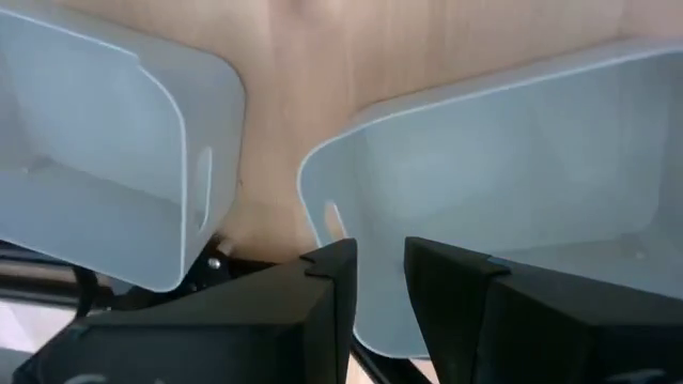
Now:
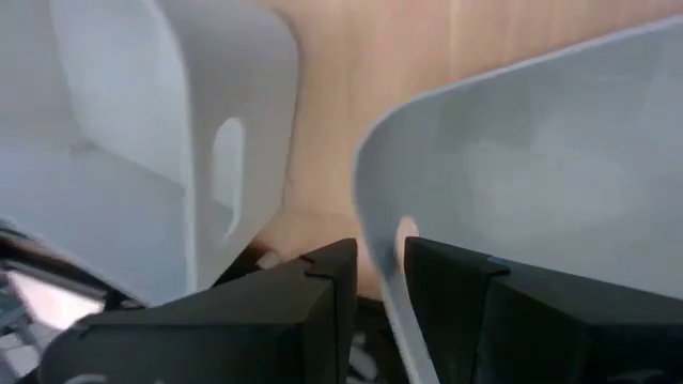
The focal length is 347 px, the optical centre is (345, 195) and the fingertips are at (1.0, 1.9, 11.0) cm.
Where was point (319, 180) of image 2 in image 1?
[262, 181]
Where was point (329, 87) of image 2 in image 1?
[268, 115]
